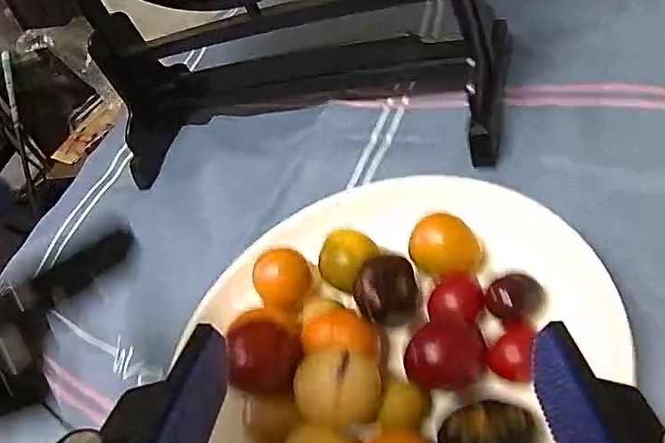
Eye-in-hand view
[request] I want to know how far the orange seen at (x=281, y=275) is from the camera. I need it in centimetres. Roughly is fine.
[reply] Roughly 32 cm.
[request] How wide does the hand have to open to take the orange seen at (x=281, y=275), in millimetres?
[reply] That'd be about 35 mm.
